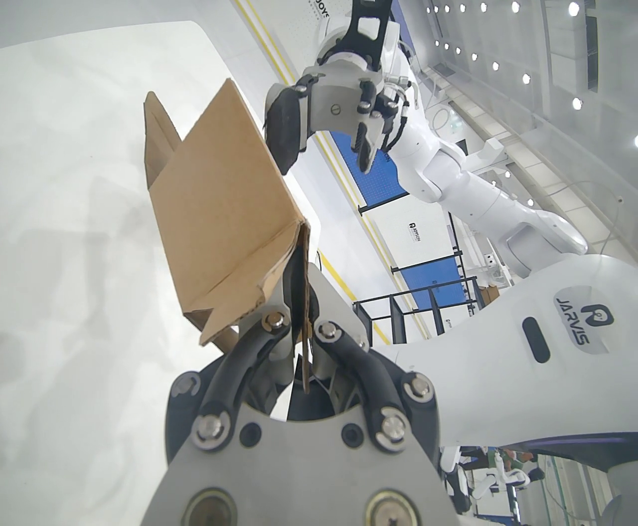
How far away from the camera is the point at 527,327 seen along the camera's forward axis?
1.119ft

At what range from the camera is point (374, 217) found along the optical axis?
11.874 feet

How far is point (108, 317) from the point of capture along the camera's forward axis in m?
0.233

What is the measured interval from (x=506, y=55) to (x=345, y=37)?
240.12 inches

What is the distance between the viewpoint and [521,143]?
425.2cm

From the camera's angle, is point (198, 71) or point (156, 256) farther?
point (198, 71)

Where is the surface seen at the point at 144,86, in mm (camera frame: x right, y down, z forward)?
(-239, -269, 333)

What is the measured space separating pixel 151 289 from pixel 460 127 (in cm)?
657.5

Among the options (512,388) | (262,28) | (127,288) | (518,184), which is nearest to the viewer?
(127,288)

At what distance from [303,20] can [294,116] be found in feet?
9.815

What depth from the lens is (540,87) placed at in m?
3.453

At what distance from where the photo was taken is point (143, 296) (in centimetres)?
26.9

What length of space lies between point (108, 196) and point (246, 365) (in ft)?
0.983

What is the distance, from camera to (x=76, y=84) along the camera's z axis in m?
0.250

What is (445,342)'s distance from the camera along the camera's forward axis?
46.9 cm

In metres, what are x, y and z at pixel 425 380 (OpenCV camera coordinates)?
(0.037, 0.035, 0.072)

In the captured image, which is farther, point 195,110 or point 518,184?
point 518,184
